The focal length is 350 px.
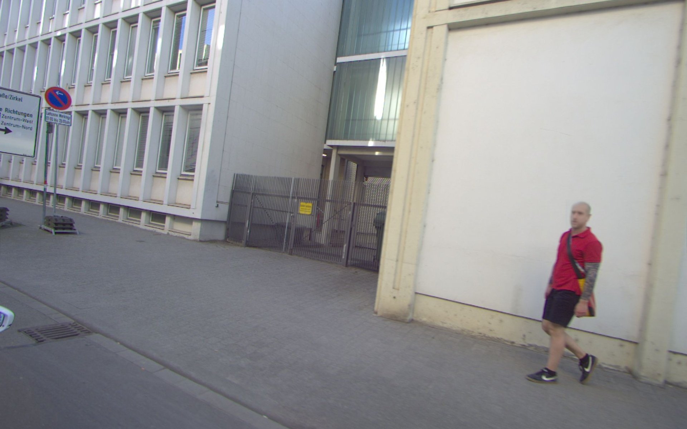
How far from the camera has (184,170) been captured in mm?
11191

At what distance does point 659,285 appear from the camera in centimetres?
377

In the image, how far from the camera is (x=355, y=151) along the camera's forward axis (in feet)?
46.7

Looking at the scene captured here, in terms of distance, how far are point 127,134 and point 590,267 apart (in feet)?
44.8

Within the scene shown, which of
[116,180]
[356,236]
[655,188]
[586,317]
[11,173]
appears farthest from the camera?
[11,173]

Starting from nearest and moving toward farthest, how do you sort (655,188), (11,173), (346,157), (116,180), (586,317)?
(586,317) → (655,188) → (116,180) → (346,157) → (11,173)

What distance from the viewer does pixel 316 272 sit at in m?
8.06

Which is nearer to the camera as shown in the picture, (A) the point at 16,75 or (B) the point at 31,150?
(B) the point at 31,150

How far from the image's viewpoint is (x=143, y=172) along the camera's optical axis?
11.6m

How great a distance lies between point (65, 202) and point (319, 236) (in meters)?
10.3

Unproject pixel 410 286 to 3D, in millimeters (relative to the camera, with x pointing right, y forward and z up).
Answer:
(934, 5028, -862)

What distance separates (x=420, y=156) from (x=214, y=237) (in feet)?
25.7

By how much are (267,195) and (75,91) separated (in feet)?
30.0

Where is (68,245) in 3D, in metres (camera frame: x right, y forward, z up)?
(-6.25, 7.98, -0.47)

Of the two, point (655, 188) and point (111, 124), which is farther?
point (111, 124)

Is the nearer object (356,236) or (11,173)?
(356,236)

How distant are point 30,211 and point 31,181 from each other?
396 cm

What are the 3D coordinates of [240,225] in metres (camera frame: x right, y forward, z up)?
(-3.34, 11.27, -0.02)

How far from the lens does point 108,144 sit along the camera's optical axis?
1289 cm

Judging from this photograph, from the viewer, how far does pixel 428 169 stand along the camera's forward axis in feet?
16.4

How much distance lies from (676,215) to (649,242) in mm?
353

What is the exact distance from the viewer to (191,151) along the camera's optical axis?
36.5 ft

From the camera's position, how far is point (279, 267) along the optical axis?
8.17 metres
